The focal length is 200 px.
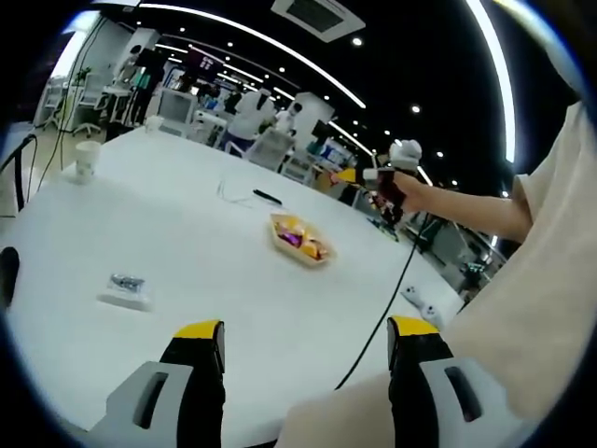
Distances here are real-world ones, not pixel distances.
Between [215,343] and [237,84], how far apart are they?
21.307 feet

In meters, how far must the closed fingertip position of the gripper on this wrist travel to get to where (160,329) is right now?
0.193

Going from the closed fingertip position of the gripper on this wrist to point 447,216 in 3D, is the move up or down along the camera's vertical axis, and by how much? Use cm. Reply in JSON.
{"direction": "up", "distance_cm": 7.4}

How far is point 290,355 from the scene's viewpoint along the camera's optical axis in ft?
0.820

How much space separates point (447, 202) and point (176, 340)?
0.412m

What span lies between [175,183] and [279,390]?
1.790ft

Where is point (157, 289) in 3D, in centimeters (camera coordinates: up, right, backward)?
(-8.6, -20.4, -21.3)

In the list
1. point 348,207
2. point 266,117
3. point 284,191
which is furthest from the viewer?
point 266,117

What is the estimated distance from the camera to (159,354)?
14.6 centimetres

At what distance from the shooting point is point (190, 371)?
5.4 cm

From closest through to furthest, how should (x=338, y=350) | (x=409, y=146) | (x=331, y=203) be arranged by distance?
(x=338, y=350) < (x=409, y=146) < (x=331, y=203)

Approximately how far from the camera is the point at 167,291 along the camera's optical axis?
0.223 metres

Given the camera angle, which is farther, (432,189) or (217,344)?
(432,189)

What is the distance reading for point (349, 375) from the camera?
0.256 meters

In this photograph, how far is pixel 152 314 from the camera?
0.592 ft

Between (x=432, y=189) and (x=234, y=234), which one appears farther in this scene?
(x=234, y=234)

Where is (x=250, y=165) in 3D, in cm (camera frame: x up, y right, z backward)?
(35.6, -29.5, -105.8)

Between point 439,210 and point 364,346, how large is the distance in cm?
30.6

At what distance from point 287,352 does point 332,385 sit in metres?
0.089

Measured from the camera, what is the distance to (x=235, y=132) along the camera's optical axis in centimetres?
213.8

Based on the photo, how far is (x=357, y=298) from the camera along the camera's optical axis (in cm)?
48.4

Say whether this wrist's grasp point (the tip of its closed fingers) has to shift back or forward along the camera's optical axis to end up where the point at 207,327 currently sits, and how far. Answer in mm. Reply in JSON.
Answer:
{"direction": "back", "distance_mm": 34}

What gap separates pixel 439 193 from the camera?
12.11 inches

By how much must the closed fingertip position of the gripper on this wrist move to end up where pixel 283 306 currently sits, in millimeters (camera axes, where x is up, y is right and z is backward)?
(-88, -32, -207)

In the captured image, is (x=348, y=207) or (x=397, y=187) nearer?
(x=397, y=187)

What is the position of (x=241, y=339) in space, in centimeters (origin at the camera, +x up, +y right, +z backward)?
(-15.3, -8.5, -23.3)

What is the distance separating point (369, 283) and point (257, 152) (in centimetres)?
161.5
